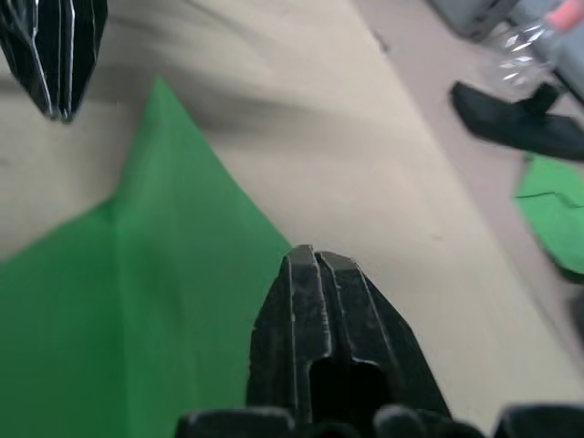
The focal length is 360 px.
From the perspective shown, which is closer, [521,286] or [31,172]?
[31,172]

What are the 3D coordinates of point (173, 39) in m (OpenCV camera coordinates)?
(-0.072, -0.107, 0.215)

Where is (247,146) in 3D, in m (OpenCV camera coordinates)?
(-0.023, -0.037, 0.189)

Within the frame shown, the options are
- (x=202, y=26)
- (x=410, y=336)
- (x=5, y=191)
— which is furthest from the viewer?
(x=202, y=26)

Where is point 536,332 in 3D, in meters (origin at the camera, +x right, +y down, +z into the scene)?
(0.143, 0.068, 0.206)

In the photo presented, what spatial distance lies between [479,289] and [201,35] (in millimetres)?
233

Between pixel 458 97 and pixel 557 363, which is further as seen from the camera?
pixel 458 97

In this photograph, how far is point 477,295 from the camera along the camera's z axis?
0.668ft

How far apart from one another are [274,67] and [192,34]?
0.056 metres

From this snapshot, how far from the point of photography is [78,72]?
0.107 meters

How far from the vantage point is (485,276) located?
0.216 meters

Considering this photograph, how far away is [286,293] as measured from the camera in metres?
0.070

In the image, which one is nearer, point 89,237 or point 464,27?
point 89,237

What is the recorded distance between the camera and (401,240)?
202 mm

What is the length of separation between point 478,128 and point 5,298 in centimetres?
33.7

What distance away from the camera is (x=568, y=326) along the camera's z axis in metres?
0.220

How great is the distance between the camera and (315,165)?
0.204 metres

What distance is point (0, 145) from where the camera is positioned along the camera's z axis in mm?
136

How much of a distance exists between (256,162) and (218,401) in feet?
0.369

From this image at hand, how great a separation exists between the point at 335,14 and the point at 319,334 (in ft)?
1.158

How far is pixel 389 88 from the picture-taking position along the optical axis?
0.302 metres

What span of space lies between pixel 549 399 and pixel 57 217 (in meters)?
0.244

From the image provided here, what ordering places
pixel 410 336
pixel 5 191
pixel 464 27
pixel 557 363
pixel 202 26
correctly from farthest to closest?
pixel 464 27
pixel 202 26
pixel 557 363
pixel 5 191
pixel 410 336
